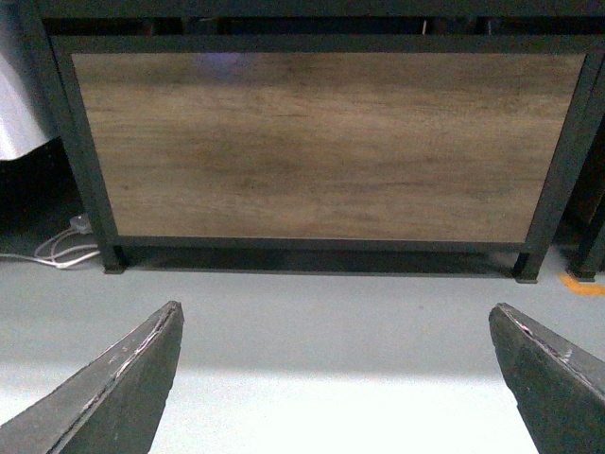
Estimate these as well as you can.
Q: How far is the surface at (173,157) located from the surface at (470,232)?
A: Roughly 66.8 cm.
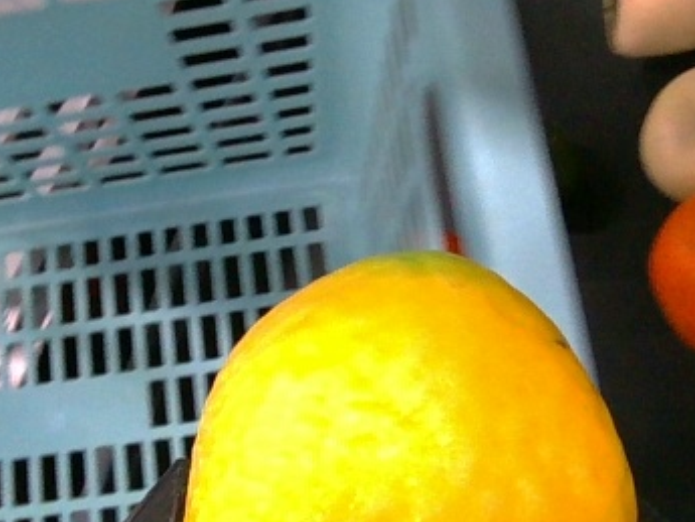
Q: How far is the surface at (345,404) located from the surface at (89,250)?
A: Roughly 34.0 cm.
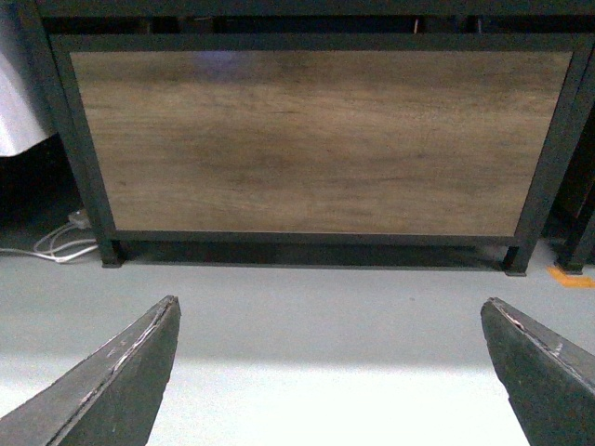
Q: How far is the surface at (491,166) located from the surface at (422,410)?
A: Roughly 50.0 cm.
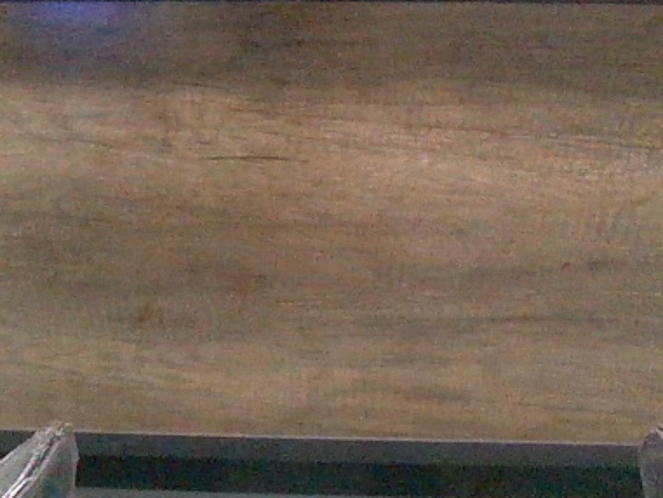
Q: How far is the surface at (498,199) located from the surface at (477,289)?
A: Roughly 7.9 cm.
